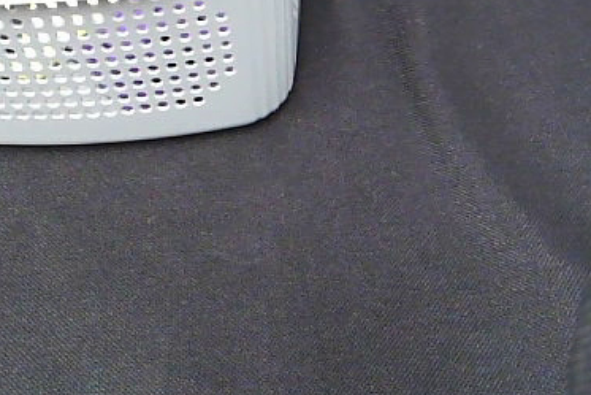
- the perforated basket at (89,19) L-R distance from jaws: Left by 74 millimetres.
